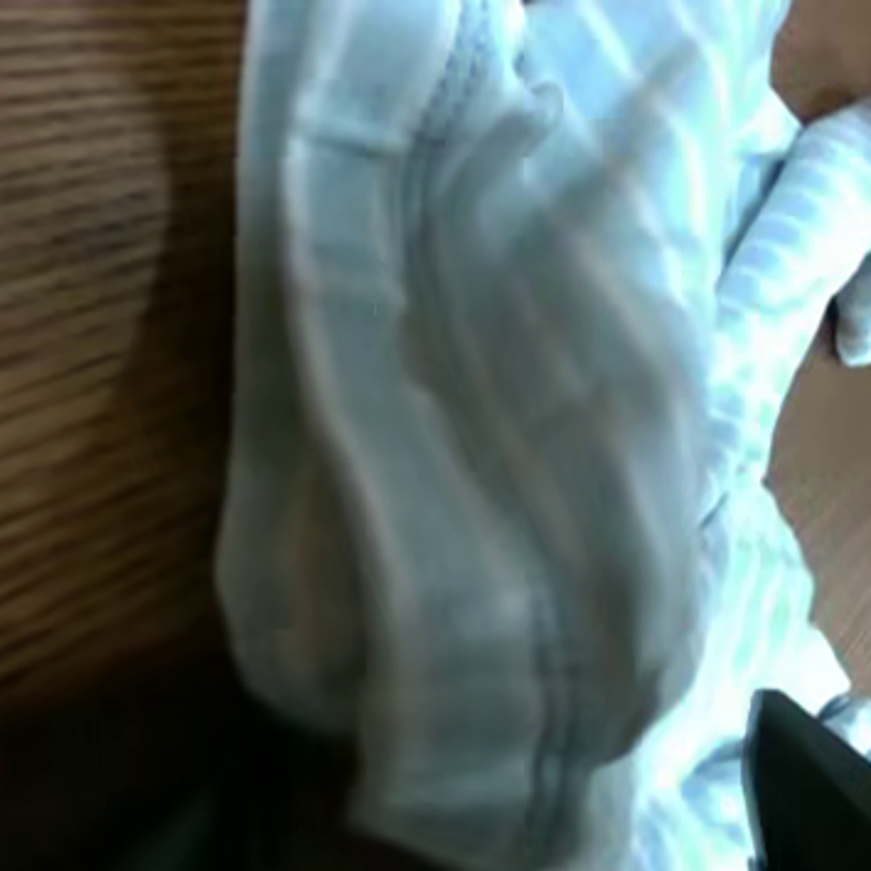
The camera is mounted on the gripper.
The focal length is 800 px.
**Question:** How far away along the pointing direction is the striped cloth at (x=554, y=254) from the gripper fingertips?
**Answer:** 27 mm

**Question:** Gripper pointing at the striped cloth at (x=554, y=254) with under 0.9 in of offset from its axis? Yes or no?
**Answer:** No

